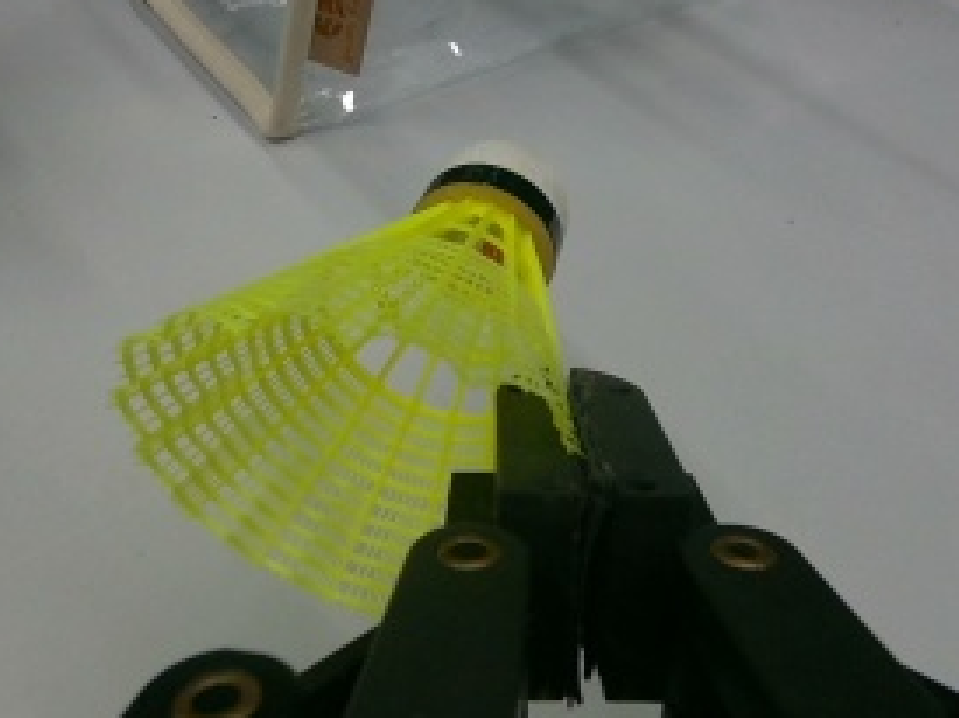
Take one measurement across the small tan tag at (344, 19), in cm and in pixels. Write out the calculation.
True size ≈ 1.8 cm
Opposite edges: (315, 15), (370, 24)
Size in pixels = √((370 − 315)² + (24 − 15)²) = 56 px
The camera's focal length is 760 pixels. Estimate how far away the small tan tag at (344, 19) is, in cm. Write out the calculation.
Depth = focal length × true size / size in pixels = 760 × 1.8 / 56 = 24.4 cm
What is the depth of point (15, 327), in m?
0.207
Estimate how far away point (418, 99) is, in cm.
28.3
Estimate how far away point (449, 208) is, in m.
0.121
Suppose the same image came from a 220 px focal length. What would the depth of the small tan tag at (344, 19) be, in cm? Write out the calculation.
Depth = focal length × true size / size in pixels = 220 × 1.8 / 56 = 7.1 cm
